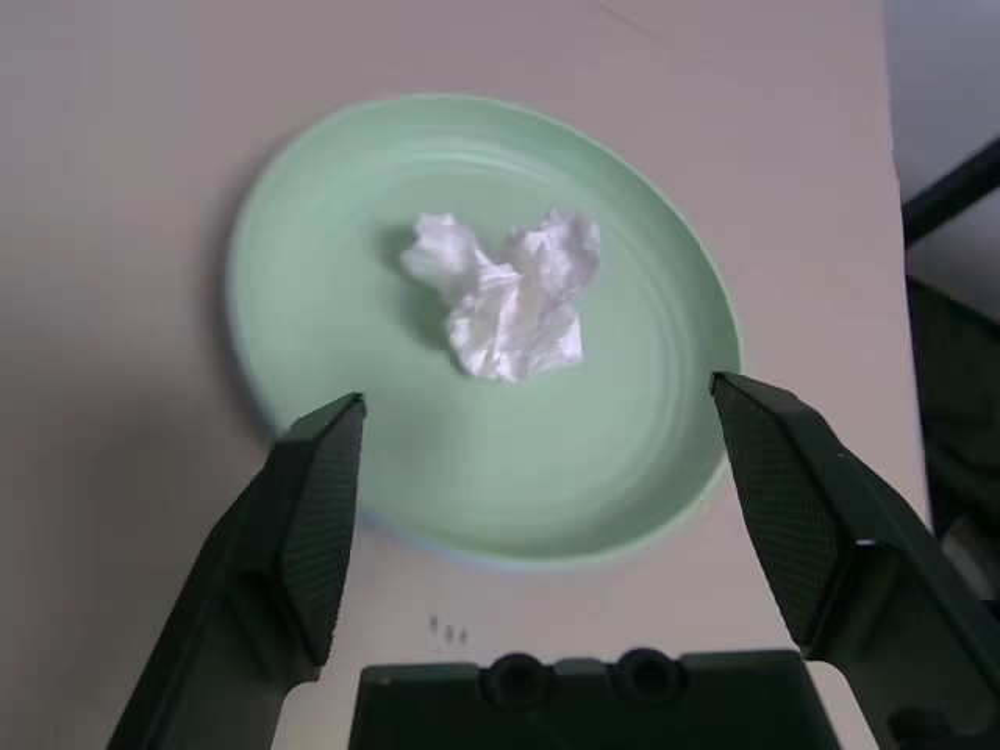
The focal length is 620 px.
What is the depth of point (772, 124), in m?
0.384
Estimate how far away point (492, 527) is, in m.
0.197
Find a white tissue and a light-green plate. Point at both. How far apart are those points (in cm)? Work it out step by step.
White tissue: pixel (511, 324), depth ≈ 21.3 cm
Light-green plate: pixel (564, 467), depth ≈ 21.8 cm
Offset across the image ≈ 5.4 cm
Depth offset = 21.8 − 21.3 = 0.5 cm
Total distance = √(offset across the image² + depth offset²) = √(5.4² + 0.5²) = 5.4 cm
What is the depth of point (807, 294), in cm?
32.2
